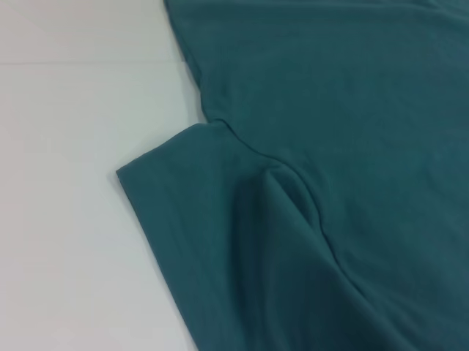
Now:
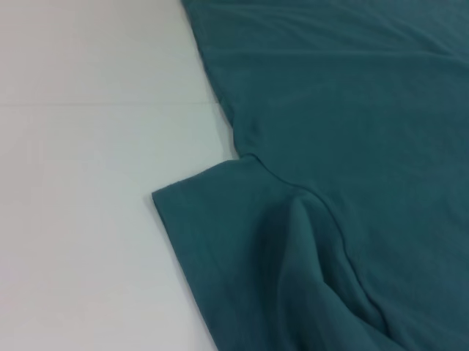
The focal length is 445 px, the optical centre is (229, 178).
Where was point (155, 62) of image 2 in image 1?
[113, 14]
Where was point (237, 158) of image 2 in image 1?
[204, 122]
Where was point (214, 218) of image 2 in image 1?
[180, 194]
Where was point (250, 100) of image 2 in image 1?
[219, 58]
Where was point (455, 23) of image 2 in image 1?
out of view
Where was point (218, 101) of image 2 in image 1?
[185, 59]
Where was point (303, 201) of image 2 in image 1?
[277, 172]
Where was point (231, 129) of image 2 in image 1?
[199, 91]
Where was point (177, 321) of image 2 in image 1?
[138, 313]
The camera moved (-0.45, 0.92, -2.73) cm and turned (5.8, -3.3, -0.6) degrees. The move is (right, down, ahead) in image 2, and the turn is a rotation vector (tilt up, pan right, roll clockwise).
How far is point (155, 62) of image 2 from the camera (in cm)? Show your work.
In image 1: (113, 14)
Lens distortion: small
Corrected for the turn = (113, 14) rotated by (-5.8, 3.3, 0.6) degrees = (145, 64)
Shift in x = 145 - 155 = -10 px
Pixels from centre = 145 - 229 = -84 px
Depth = (focal length * move right - pixels from centre * move ahead) / shift = (445 * (-0.45) - (-84) * (-2.73)) / (-10) = (-200.25 - 229.32) / (-10) = -429.57 / (-10) = 43.0 cm
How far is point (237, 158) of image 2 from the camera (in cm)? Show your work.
In image 1: (204, 122)
Lens distortion: small
Corrected for the turn = (204, 122) rotated by (-5.8, 3.3, 0.6) degrees = (230, 167)
Shift in y = 167 - 158 = 9 px, too small to triangulate
Estimated depth: about 33.7 cm
